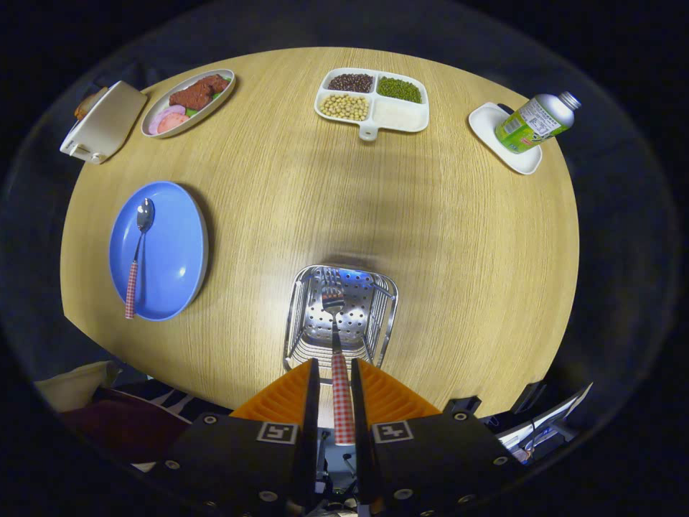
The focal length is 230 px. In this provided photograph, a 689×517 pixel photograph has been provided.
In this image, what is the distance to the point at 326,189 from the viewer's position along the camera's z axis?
25.9 cm

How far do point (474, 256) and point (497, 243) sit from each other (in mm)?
45

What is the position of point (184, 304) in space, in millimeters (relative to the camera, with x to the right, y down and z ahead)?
(-199, 63, 238)

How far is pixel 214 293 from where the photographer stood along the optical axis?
9.88 inches

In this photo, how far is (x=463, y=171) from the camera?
0.264 metres

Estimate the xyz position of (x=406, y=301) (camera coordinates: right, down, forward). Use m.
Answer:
(0.070, 0.055, 0.254)

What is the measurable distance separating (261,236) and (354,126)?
0.203 metres

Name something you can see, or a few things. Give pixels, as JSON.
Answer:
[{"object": "fork", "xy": [336, 337]}]

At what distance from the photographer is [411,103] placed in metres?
0.245

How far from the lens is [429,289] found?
25.5cm

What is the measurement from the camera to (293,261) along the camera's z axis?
25.4cm

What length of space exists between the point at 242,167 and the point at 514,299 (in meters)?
0.412

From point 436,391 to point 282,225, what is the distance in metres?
0.313

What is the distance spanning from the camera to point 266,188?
0.845 feet

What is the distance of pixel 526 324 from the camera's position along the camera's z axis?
256mm

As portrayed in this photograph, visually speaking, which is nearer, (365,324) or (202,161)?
(365,324)
